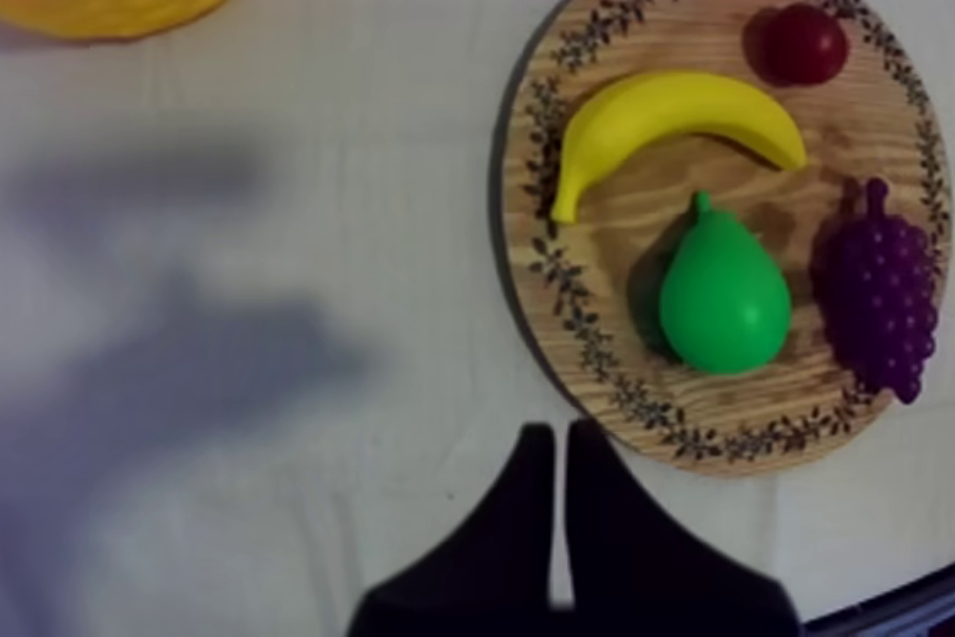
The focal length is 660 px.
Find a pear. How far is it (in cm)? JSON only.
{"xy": [722, 302], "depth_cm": 31.7}
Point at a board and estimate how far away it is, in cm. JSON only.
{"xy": [574, 305], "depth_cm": 34.5}
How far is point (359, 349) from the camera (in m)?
0.324
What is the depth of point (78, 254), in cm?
27.3
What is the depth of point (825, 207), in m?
0.390
